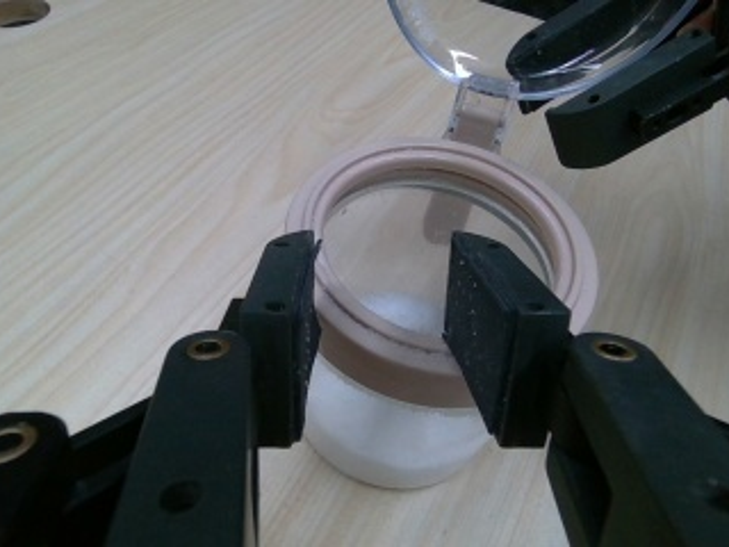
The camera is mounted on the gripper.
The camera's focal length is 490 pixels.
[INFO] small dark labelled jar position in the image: Not in frame
